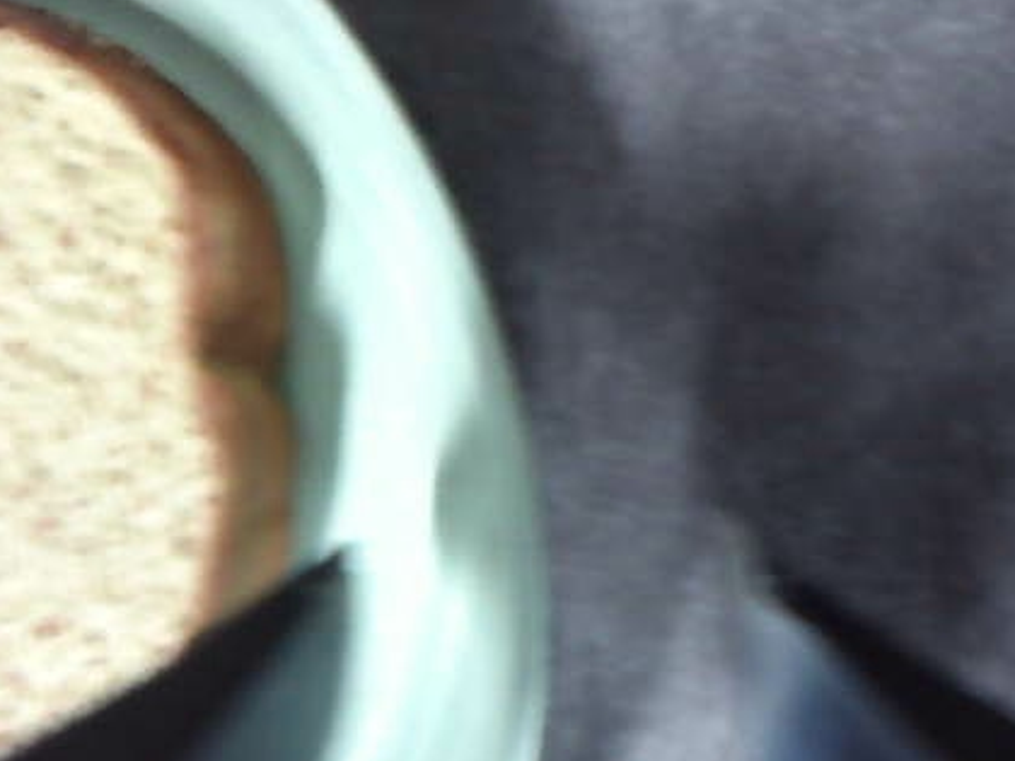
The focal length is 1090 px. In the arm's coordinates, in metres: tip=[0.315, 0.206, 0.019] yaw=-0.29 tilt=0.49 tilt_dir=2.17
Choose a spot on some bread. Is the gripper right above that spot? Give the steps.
Bread: at (30, 433)
Where the gripper would land: (550, 569)
Error right in the image ≈ -0.070 m
Error up in the image ≈ 0.014 m
Image right, in the arm's axes = (cos(yaw), sin(yaw)) = (cos(-0.29), sin(-0.29)) = (0.958, -0.286)
Image up, in the arm's axes = (-sin(yaw), cos(yaw)) = (0.286, 0.958)
Move = error right × image right + error up × image up = -0.070 × (0.958, -0.286) + 0.014 × (0.286, 0.958) = (-0.063, 0.033) m
New position = tip + move = (0.315, 0.206) + (-0.063, 0.033) = (0.252, 0.239) m
Length of the move = √((-0.063)² + 0.033²) = 0.071 m
Lined up (within 0.02 m)? 0.071 ≥ 0.02, so no
